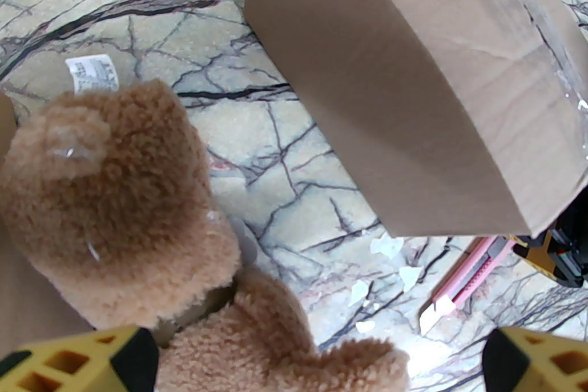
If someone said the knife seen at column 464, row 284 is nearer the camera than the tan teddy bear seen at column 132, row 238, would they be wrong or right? Wrong
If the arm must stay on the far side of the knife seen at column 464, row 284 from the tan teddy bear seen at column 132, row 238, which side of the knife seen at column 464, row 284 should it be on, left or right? Right
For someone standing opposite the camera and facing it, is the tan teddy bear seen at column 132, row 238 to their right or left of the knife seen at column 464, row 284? Right
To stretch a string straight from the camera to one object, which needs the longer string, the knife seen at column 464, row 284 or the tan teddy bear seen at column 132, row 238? The knife
